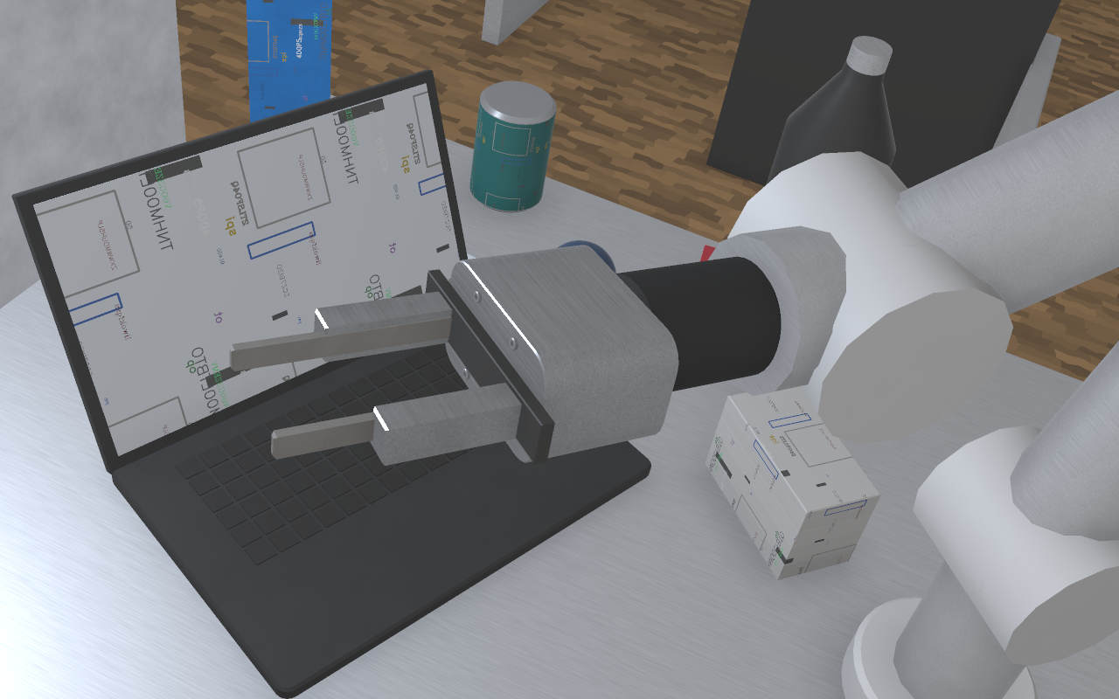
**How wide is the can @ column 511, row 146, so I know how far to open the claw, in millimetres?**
71

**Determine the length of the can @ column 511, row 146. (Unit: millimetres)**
126

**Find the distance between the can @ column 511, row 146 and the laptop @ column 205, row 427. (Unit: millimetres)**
406

